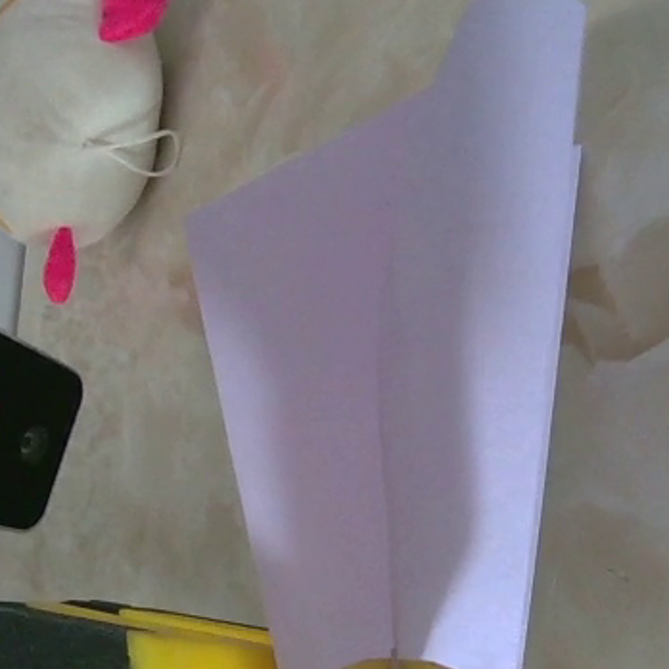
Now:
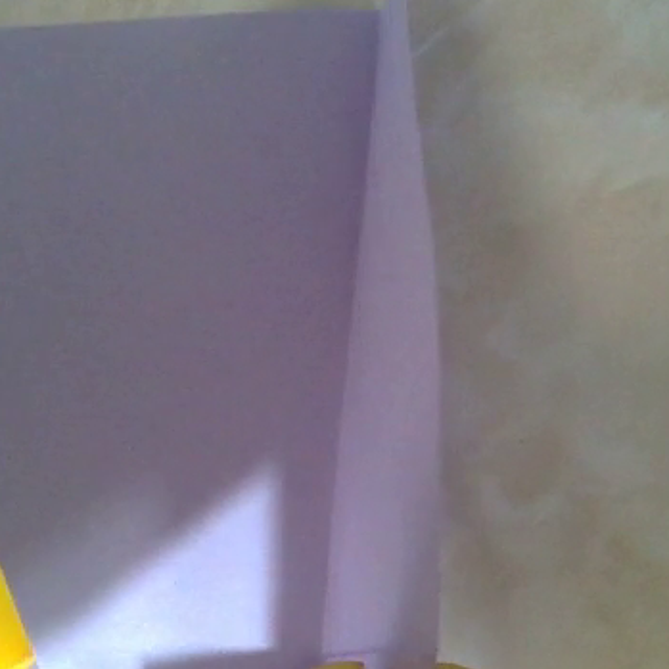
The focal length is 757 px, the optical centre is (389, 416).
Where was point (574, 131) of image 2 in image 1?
out of view
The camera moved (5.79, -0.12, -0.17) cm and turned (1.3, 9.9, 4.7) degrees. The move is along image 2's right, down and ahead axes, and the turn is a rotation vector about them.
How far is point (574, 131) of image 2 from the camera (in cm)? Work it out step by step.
Same point in image 1: out of view, so can't triangulate
Estimated depth ≈ 9.9 cm
